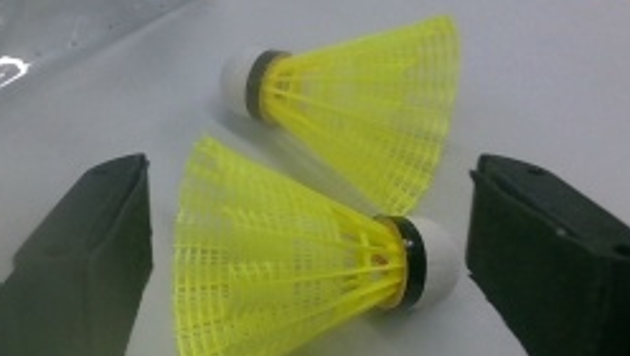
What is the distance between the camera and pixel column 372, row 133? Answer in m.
0.186 m from the camera.
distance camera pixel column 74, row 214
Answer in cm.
About 7.8 cm.
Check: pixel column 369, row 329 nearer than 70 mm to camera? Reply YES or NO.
NO
